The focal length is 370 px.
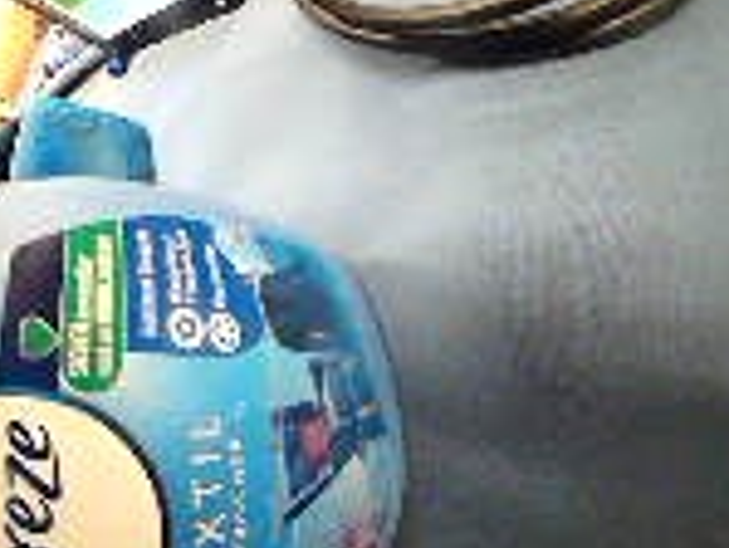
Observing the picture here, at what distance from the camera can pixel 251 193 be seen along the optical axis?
0.112 metres

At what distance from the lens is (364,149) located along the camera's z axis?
96mm

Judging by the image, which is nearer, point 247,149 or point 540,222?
point 540,222

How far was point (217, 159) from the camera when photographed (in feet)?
0.398

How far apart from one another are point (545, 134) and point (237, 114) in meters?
0.100

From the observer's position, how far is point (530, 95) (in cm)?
7.6

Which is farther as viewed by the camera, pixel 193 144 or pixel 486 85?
pixel 193 144

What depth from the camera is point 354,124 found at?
9.8 centimetres

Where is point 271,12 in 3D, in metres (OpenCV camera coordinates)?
(-0.030, -0.102, 0.119)

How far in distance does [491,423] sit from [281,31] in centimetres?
13.6

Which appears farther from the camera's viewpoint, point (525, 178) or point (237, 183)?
point (237, 183)

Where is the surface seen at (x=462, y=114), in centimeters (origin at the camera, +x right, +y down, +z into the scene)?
(2.5, -3.5, 8.4)

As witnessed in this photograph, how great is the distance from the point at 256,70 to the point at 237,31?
30mm

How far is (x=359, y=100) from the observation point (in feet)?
0.320

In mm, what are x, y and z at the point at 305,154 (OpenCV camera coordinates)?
(-16, -35, 104)

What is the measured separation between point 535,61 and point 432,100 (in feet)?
0.087

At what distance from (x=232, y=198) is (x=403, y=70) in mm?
67

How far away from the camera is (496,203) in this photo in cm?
7.9

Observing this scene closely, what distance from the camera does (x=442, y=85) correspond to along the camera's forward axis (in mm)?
87

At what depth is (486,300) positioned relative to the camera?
7.9 centimetres
